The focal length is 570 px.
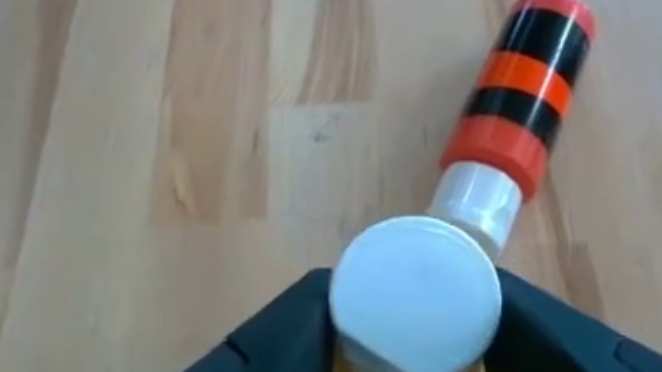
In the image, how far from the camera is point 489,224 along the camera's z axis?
169mm

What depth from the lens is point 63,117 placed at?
230 mm

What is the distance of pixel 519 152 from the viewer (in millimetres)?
177

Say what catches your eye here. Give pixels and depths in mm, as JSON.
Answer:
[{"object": "upright yellow bottle", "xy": [407, 348], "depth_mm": 88}]

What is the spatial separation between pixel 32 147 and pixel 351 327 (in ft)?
0.599

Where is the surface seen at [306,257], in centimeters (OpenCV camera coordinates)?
(-0.8, 2.5, 19.6)

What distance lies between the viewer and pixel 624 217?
0.194 metres

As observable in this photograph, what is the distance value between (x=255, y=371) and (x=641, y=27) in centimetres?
23.4

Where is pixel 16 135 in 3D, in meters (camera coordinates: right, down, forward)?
(-0.122, -0.020, 0.227)

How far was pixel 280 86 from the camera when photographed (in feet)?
0.755

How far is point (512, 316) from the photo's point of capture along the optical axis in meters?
0.089

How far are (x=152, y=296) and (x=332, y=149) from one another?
82mm

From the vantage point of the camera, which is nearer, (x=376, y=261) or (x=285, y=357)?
(x=285, y=357)

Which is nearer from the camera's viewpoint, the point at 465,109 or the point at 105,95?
the point at 465,109

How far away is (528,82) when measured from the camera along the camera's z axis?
18.6 centimetres

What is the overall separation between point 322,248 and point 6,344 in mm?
107

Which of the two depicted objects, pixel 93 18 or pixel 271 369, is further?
pixel 93 18

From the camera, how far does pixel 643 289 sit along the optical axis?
182 mm
